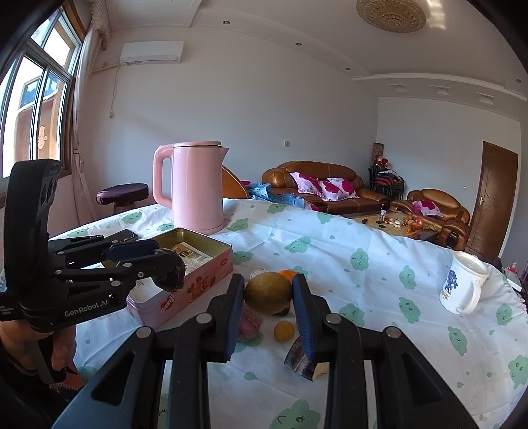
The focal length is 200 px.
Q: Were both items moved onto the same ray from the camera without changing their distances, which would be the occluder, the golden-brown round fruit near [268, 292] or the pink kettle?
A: the golden-brown round fruit
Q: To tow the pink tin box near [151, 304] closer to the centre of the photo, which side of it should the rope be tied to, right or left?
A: right
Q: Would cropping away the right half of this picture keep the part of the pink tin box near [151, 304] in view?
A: yes
